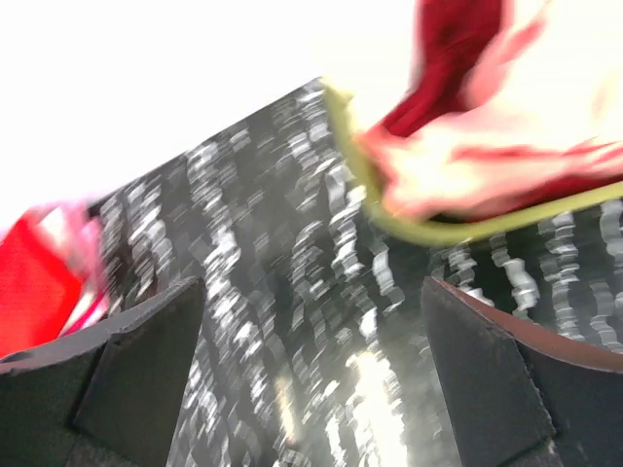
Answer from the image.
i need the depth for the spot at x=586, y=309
About 37 cm
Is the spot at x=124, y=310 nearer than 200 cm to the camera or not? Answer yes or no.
Yes
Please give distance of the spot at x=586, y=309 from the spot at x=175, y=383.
About 40 cm
